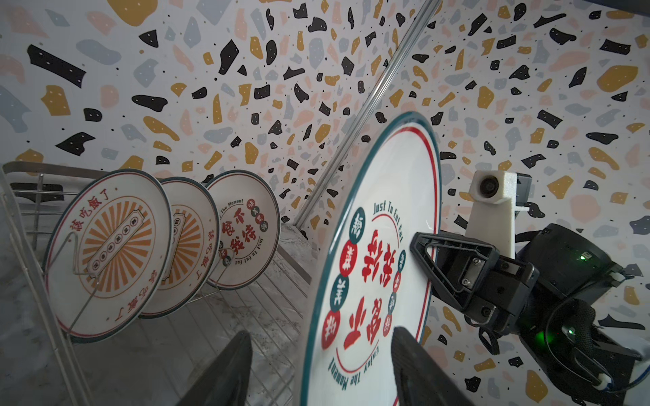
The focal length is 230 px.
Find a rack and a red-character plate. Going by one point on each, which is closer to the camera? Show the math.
Rack: pixel (143, 367), depth ≈ 27.4 cm
Red-character plate: pixel (242, 195), depth ≈ 41.7 cm
Depths: 27.4 < 41.7
Answer: rack
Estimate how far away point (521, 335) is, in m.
0.259
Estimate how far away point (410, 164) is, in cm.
16.1
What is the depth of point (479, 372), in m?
0.619
